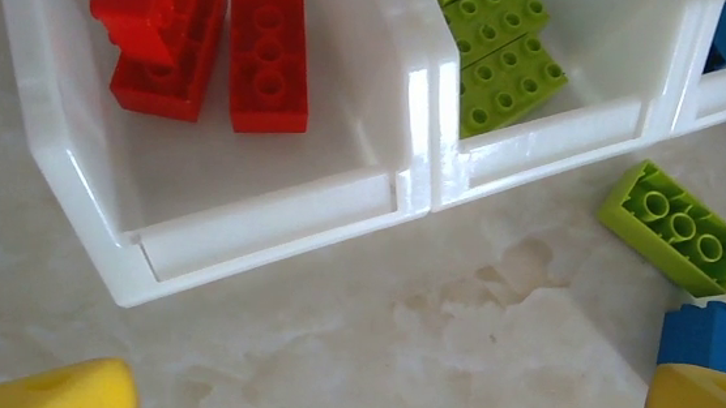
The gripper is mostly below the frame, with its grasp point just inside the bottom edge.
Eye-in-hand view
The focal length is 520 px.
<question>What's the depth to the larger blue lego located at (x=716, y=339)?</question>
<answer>21.5 cm</answer>
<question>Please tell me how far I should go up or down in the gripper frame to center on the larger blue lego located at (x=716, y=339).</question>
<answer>Down: 7.5 cm</answer>
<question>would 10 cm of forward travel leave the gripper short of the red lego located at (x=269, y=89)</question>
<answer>Yep</answer>
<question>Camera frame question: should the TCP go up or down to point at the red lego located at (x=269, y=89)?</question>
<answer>Up</answer>
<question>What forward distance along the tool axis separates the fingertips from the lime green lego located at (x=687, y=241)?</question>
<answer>14.2 cm</answer>
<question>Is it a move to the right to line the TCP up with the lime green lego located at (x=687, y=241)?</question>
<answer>Yep</answer>
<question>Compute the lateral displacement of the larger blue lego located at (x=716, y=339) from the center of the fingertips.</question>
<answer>Right: 13.7 cm</answer>
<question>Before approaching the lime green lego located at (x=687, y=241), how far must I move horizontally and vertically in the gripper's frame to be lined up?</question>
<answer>Right: 14.2 cm, down: 5.2 cm</answer>
